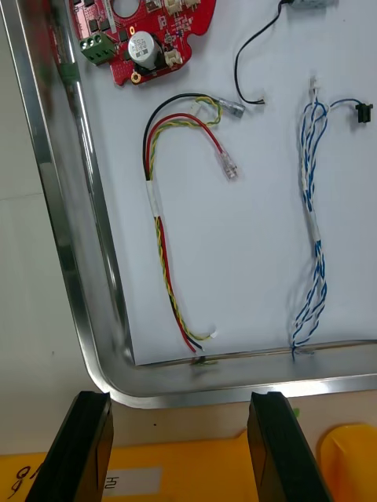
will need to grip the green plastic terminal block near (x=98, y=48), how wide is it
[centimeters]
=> 1.9
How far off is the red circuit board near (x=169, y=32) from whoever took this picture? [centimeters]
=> 17.7
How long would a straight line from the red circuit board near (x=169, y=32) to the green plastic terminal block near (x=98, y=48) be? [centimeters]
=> 4.2
